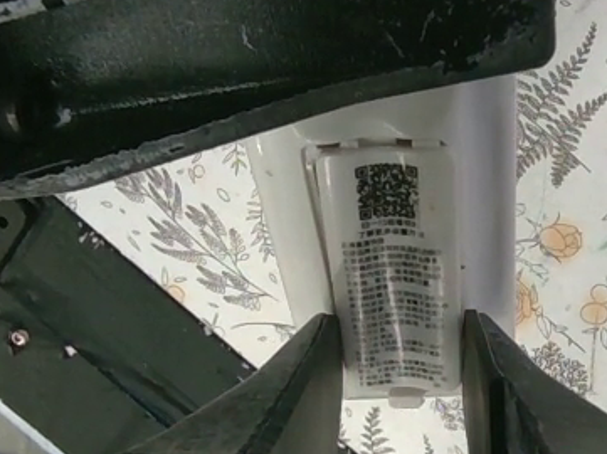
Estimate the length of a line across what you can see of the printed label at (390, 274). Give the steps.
Real size: about 1.8 cm
Opposite edges: (347, 274), (441, 274)
Size in the image = 441 - 347 = 94 px
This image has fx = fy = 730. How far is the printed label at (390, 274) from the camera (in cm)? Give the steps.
Distance from the camera = focal length * real size / size in the image = 730 * 1.8 / 94 = 14.0 cm
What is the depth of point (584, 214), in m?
0.329
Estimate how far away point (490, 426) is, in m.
0.100
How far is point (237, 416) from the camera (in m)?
0.091
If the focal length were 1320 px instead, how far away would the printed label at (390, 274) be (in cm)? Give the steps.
Distance from the camera = focal length * real size / size in the image = 1320 * 1.8 / 94 = 25.3 cm
